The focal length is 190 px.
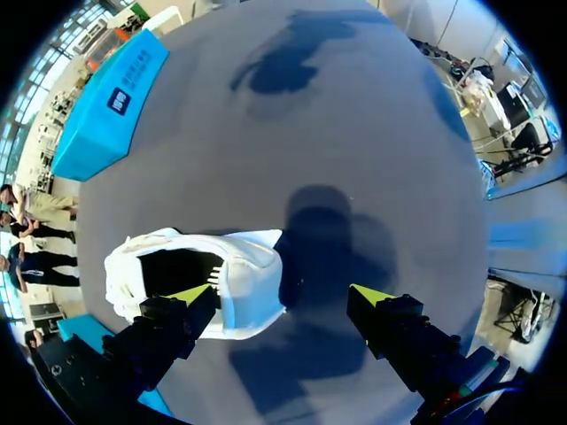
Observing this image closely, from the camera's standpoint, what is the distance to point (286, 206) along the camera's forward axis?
0.210 m

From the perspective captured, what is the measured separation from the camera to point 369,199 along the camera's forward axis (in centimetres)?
19.6

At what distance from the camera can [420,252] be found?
17.8 centimetres

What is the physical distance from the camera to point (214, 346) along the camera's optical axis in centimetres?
20.5

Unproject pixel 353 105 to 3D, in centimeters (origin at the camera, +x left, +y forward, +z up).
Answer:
(-9.8, 21.0, 15.2)

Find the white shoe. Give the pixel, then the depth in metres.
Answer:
[252, 289], 0.102 metres

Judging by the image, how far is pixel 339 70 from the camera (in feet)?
0.718

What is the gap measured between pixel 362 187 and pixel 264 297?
16.1cm

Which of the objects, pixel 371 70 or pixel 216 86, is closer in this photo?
pixel 371 70

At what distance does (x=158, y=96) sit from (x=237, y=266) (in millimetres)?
423

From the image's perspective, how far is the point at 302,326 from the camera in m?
0.192

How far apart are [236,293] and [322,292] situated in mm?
129

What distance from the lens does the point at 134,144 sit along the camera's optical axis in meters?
0.271

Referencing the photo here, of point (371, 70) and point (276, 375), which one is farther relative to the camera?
point (371, 70)

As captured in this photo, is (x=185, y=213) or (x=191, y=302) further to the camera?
(x=185, y=213)

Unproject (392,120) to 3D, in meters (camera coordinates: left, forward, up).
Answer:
(-0.152, 0.199, 0.132)

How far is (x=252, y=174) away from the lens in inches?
8.68

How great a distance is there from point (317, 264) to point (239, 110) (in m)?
0.233
